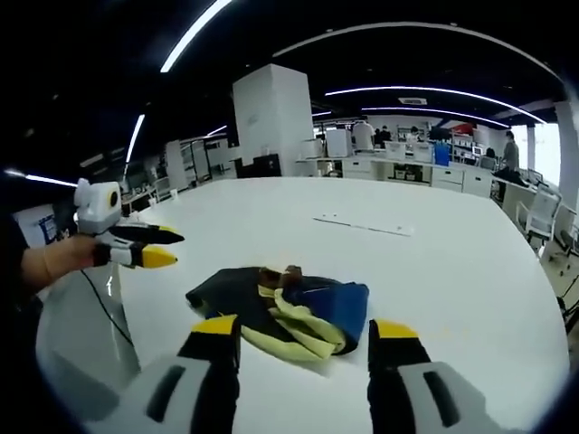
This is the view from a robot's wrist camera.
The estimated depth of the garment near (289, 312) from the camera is 0.223 m.
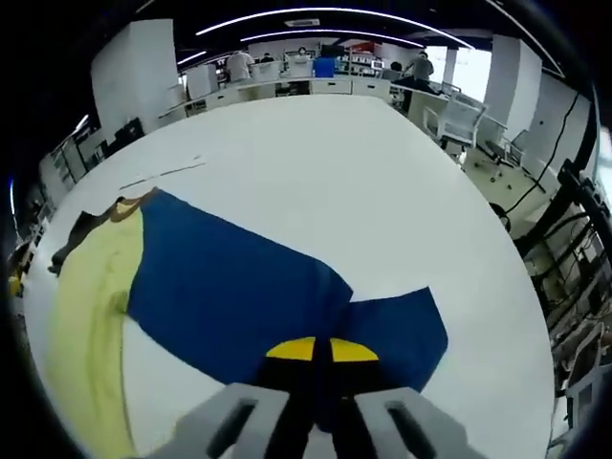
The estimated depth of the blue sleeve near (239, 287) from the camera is 0.142 m.
